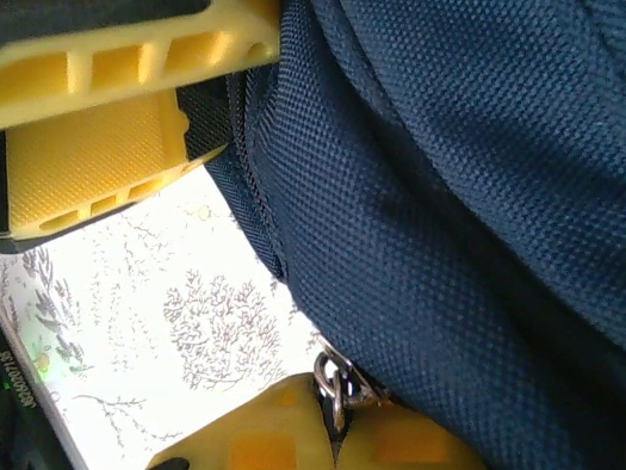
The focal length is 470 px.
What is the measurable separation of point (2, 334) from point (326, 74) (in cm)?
31.4

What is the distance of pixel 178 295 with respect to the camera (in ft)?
0.696

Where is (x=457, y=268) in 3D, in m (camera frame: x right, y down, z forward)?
(0.022, 0.005, 0.069)

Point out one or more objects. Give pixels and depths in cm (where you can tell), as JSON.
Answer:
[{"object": "table cloth", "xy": [183, 308], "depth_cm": 21.0}, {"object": "bag", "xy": [481, 177]}]

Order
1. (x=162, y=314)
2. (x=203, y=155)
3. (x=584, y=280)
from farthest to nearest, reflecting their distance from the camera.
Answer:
(x=162, y=314) → (x=203, y=155) → (x=584, y=280)

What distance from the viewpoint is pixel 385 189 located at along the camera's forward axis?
0.074 m

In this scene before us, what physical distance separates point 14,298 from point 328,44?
29.7 centimetres

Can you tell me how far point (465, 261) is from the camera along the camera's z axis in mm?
70

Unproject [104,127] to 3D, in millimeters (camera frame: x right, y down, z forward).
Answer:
(-55, -28, 123)

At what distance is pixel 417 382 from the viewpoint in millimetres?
71

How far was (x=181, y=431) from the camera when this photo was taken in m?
0.208

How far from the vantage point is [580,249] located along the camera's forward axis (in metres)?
0.063

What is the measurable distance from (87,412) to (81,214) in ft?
0.548

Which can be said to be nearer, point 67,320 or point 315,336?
point 315,336

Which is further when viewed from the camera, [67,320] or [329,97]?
[67,320]

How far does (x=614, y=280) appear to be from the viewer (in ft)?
0.204

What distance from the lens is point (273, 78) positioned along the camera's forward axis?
0.294ft
